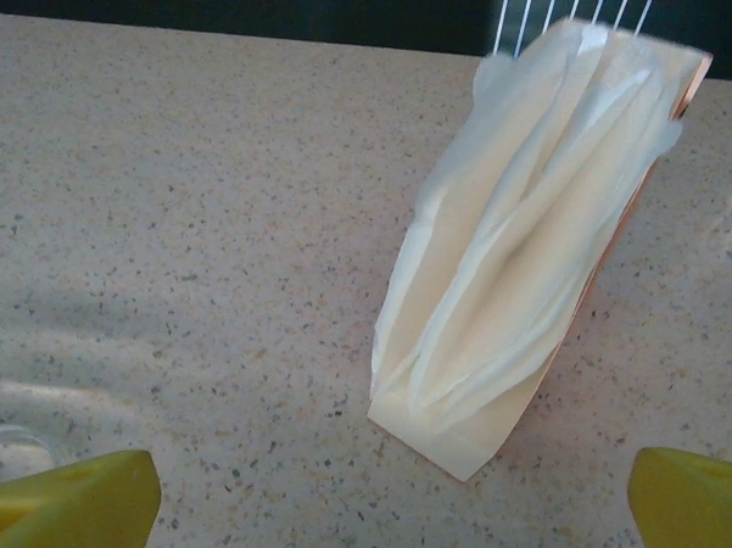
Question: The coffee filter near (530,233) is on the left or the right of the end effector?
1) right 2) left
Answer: 1

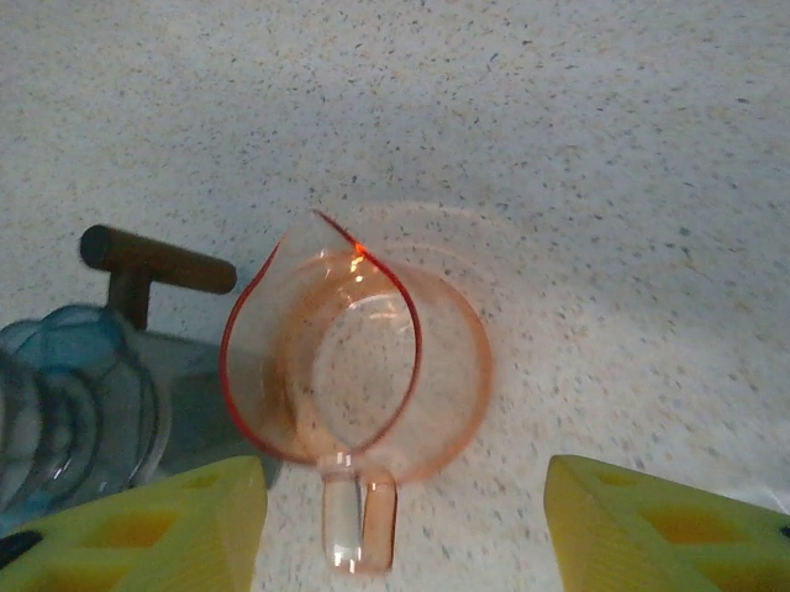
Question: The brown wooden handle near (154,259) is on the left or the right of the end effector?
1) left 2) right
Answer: 1

